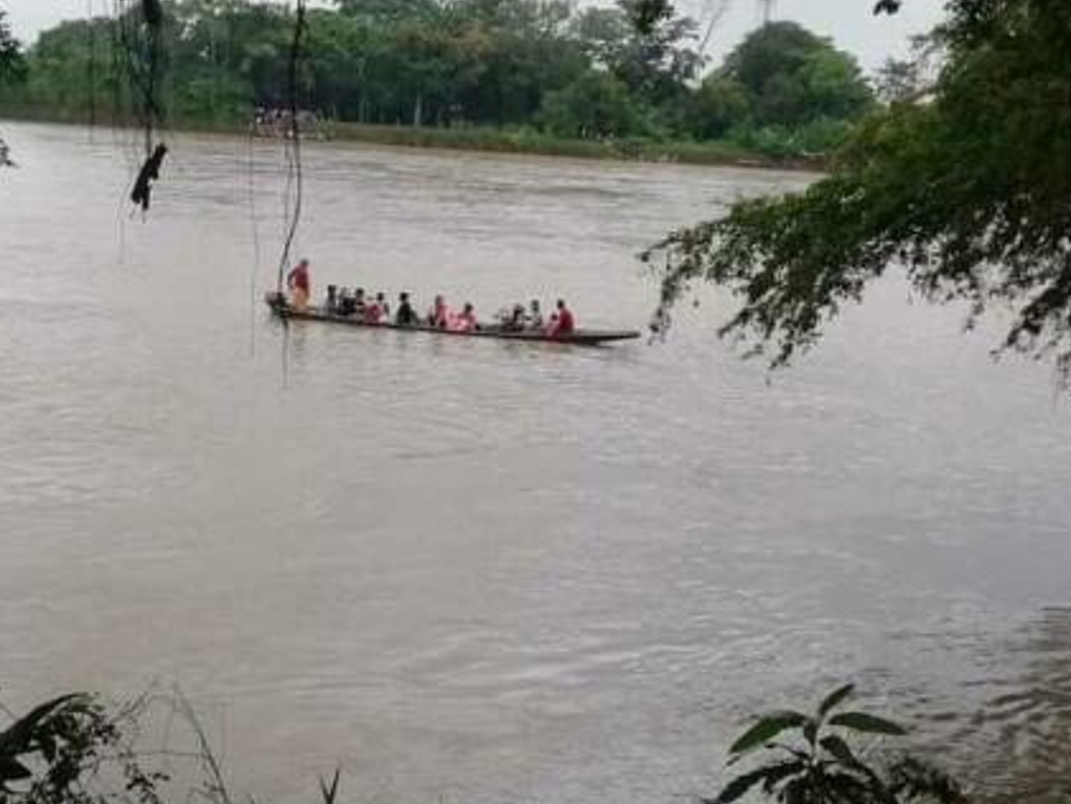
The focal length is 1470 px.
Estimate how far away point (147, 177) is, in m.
2.408
